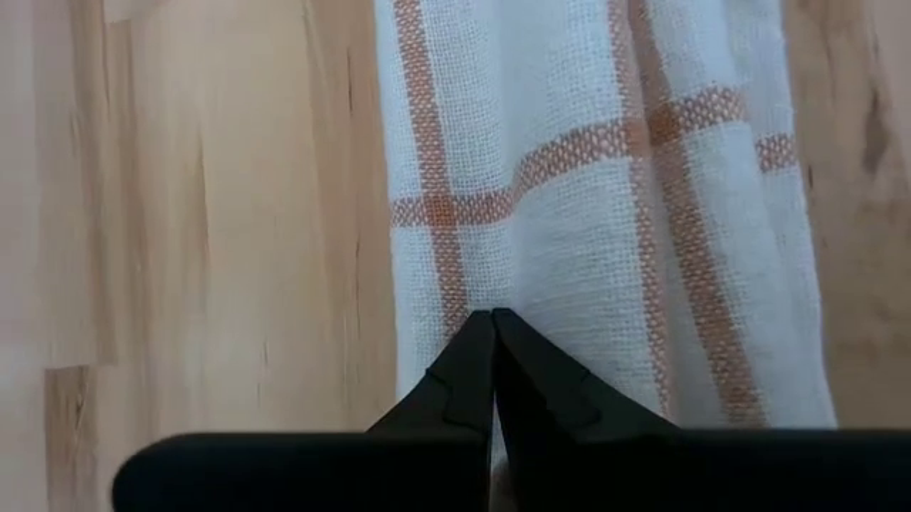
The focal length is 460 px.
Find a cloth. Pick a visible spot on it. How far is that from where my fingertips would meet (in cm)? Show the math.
Where the fingertips would meet: pixel (498, 336), depth: about 10.9 cm
Cloth: pixel (595, 189), depth: about 9.5 cm
Forward = object depth - fingertip depth = 9.5 - 10.9 = -1.4 cm
Right of the fingertips: about 1.9 cm
Down from the fingertips: about -3.3 cm
Distance = sqrt(forward^2 + right^2 + down^2) = sqrt((-1.4)^2 + 1.9^2 + (-3.3)^2) = 4.1 cm
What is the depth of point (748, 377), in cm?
9.2
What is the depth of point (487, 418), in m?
0.061
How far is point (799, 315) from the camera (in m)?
0.091
